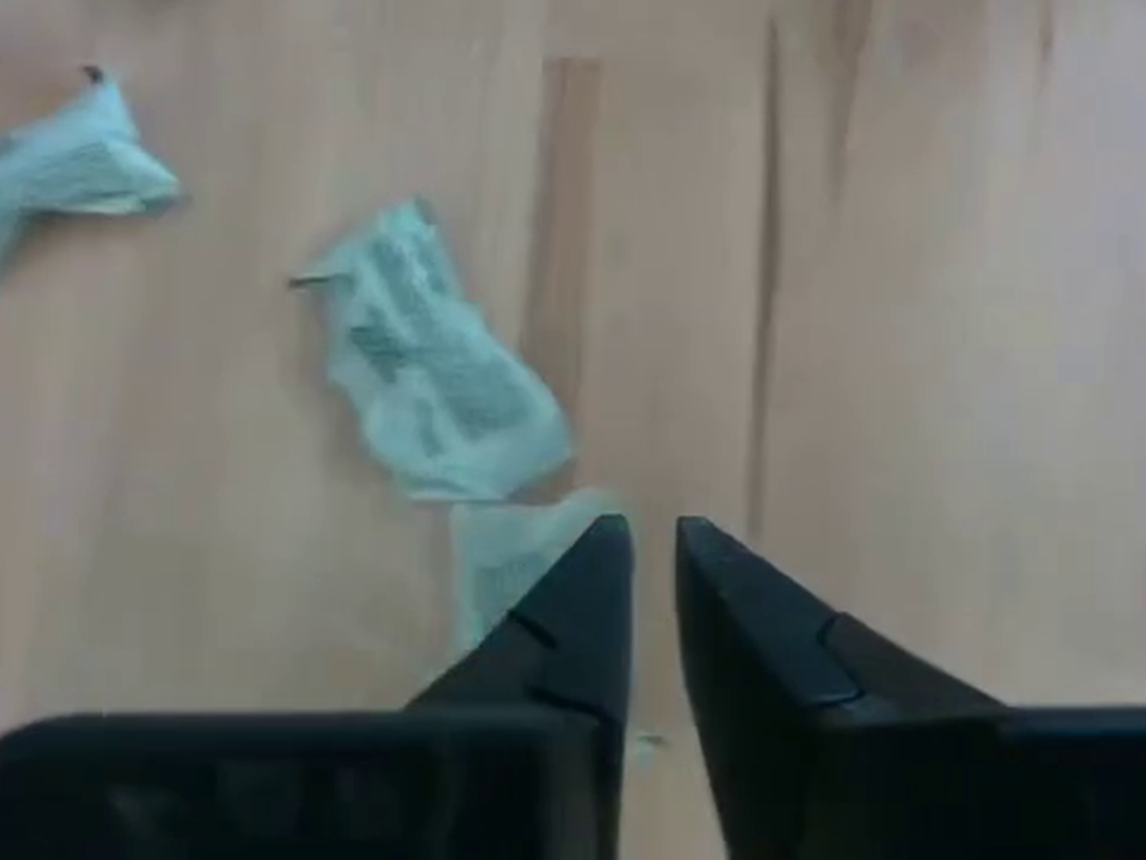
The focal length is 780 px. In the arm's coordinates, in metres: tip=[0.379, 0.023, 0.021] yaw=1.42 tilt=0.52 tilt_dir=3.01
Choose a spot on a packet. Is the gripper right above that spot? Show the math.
Packet: at (512, 548)
Going straight down, the gripper lands at: (655, 559)
Offset right in the image ≈ -0.025 m
Offset up in the image ≈ 0.002 m
Image right, in the arm's axes = (cos(yaw), sin(yaw)) = (cos(1.42), sin(1.42)) = (0.150, 0.989)
Image up, in the arm's axes = (-sin(yaw), cos(yaw)) = (-0.989, 0.150)
Move = offset right · image right + offset up · image up = -0.025 · (0.150, 0.989) + 0.002 · (-0.989, 0.150) = (-0.006, -0.024) m
Goal = tip + move = (0.379, 0.023) + (-0.006, -0.024) = (0.373, -0.001) m
Distance to move = √((-0.006)² + (-0.024)²) = 0.025 m
Lined up (within 0.02 m)? 0.025 ≥ 0.02, so no
